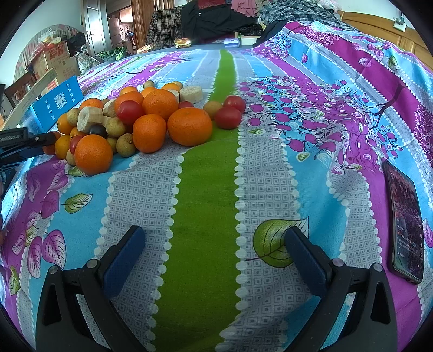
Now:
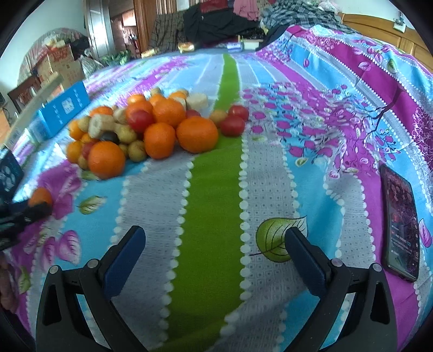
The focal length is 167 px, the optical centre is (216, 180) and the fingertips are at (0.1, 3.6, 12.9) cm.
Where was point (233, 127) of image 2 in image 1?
[228, 119]
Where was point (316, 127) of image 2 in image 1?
[317, 120]
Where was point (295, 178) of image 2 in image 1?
[296, 174]
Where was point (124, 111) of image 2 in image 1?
[114, 103]
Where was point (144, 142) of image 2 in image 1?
[133, 134]
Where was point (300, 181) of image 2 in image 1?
[301, 178]
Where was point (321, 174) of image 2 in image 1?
[324, 170]
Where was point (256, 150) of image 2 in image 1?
[254, 144]
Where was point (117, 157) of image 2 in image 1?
[104, 152]
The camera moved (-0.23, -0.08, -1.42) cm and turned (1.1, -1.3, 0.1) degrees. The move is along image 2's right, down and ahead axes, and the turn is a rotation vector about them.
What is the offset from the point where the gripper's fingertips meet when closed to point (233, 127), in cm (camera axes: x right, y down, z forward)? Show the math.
Match in image 1: (228, 119)
Lens distortion: small
Without the rotation = (228, 119) rotated by (-1.1, 1.3, -0.1) degrees = (232, 122)
Shift in y = 122 - 127 = -5 px, too small to triangulate
Estimated depth ≈ 18.8 cm
Right of the camera ≈ 2.0 cm
Down from the camera ≈ -6.2 cm
From the fingertips = (right, down, depth) - fingertips = (2.0, -6.2, 18.8) - (0.1, 3.6, 12.9) = (1.9, -9.8, 5.9) cm
Is that point where the fingertips would close? no
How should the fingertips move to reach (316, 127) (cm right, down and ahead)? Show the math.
Match in image 1: (317, 120)
Lens distortion: too large to triangulate
Estimated depth ≈ 20.9 cm
Right of the camera ≈ 15.2 cm
Down from the camera ≈ -8.0 cm
From the fingertips = (right, down, depth) - fingertips = (15.2, -8.0, 20.9) - (0.1, 3.6, 12.9) = (15.1, -11.6, 8.0) cm
Is that point where the fingertips would close? no
